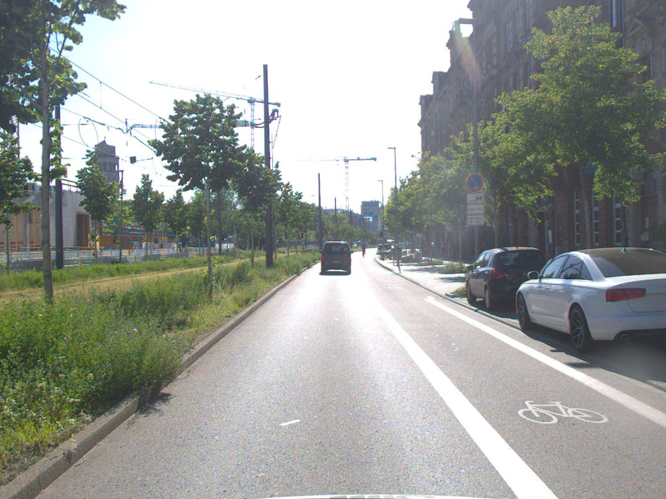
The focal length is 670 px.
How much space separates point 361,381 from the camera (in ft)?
24.9

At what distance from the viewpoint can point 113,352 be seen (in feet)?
22.0

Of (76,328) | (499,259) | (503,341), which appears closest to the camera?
(76,328)

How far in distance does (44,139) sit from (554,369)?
6637 mm

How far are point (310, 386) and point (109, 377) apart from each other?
2.15m

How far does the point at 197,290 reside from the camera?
16.6 meters

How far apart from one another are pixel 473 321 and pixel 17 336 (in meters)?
9.76

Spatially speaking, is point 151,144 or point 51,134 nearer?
point 51,134

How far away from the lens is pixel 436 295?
2164 centimetres

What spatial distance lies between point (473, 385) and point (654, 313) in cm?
315

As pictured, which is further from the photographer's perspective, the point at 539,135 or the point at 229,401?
the point at 539,135

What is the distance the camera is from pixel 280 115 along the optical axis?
32.5 meters

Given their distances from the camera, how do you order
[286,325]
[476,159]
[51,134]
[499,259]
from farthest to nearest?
[476,159]
[499,259]
[286,325]
[51,134]

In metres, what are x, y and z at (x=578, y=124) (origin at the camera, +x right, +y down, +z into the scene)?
(6.27, -3.04, 16.99)

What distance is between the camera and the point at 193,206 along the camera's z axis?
6709 centimetres

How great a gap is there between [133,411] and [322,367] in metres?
3.07

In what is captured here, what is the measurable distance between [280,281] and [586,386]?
1979 centimetres

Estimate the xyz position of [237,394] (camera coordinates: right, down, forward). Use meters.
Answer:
(-0.98, 1.43, 6.94)

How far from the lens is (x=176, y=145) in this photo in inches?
686

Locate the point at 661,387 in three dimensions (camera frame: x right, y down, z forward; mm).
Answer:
(3623, 1452, 7337)

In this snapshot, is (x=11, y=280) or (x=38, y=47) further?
(x=11, y=280)

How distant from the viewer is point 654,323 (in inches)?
350

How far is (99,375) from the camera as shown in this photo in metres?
5.88
